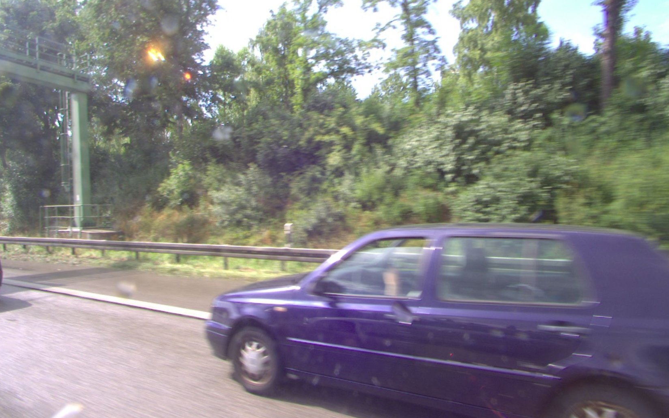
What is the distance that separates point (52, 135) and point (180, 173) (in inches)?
530

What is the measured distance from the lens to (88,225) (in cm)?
1795

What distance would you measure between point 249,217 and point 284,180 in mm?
1878

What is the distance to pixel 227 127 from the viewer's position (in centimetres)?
1854

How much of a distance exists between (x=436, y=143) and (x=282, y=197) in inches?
247

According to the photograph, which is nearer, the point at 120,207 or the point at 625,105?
the point at 625,105

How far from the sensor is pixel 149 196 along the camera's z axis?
19334 millimetres

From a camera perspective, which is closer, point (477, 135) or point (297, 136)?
point (477, 135)

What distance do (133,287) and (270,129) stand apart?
444 inches

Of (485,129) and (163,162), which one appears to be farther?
(163,162)

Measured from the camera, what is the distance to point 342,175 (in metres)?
14.9

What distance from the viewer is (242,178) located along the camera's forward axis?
49.4 ft

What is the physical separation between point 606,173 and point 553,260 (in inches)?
365

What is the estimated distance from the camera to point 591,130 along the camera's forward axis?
12.0 meters

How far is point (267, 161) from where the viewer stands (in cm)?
1626

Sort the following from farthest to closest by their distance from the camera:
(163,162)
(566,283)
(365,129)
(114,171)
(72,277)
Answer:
(114,171) → (163,162) → (365,129) → (72,277) → (566,283)

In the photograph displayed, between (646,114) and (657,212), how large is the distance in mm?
4343

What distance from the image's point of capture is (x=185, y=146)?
20.1 meters

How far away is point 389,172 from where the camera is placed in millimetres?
13608

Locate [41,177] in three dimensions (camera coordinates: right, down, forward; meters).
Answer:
(-19.36, -2.00, 25.50)

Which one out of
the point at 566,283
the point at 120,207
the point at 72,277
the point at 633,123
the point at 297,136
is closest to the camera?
the point at 566,283

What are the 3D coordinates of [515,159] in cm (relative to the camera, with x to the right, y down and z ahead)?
(495, -132, 1114)

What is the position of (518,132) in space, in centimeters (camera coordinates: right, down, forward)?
(550, -220, 1215)
